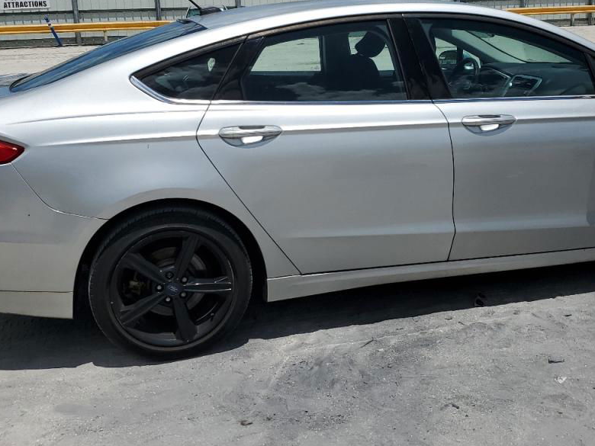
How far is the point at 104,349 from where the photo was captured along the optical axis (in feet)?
13.7

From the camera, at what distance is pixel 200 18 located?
14.5ft

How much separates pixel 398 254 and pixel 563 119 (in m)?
1.11

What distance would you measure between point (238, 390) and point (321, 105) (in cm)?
137

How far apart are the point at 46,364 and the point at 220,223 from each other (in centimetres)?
111

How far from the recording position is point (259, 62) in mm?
3872

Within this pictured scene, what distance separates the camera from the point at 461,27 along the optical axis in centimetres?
413

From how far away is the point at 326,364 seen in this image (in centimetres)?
384

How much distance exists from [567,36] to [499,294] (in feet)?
4.84

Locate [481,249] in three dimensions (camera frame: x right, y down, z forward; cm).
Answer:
(95, 14, 416)

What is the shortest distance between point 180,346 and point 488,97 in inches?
77.1

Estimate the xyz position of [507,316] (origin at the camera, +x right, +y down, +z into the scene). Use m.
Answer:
(1.10, 0.49, 4.23)

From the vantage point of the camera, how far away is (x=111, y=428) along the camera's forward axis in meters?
3.42

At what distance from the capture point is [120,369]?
3.94 meters

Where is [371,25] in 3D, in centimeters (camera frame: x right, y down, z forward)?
(37, -99, 402)

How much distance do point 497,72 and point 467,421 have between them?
191 centimetres

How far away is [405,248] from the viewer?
4037 millimetres

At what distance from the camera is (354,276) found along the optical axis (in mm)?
4041

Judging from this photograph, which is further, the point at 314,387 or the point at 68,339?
the point at 68,339
